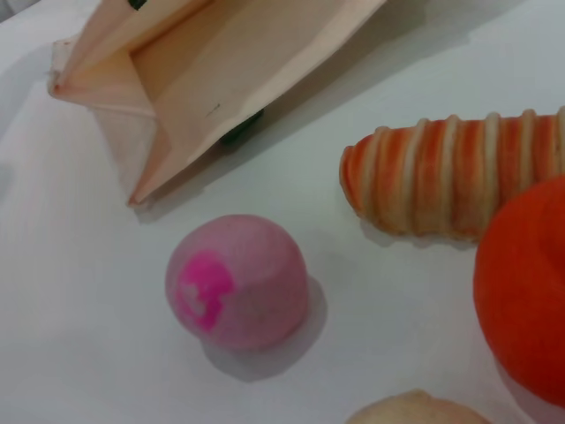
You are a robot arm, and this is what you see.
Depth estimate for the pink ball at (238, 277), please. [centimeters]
I'd say 21.8 cm.
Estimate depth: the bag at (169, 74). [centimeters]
Roughly 43.0 cm from the viewpoint.
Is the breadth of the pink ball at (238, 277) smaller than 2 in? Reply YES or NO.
NO
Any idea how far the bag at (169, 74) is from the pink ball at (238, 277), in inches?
~10.4 in
